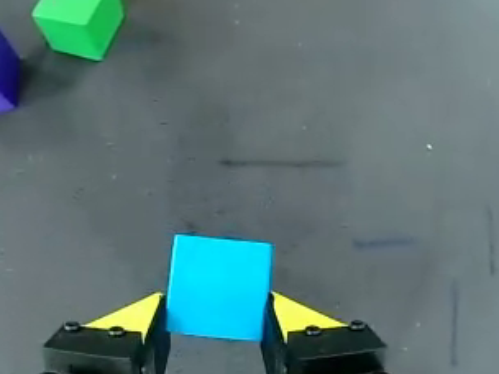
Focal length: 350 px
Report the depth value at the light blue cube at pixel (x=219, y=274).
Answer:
Roughly 101 millimeters.
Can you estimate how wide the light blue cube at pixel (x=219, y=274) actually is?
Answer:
Close to 30 millimeters.
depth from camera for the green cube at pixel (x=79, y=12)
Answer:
Maybe 125 millimeters.
